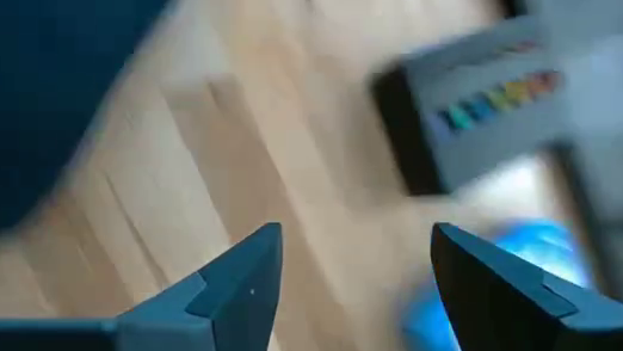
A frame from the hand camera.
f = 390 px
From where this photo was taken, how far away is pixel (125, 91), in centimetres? 20.3 centimeters
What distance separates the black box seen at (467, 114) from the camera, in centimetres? 26.6 centimeters
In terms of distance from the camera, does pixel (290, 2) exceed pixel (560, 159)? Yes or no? no
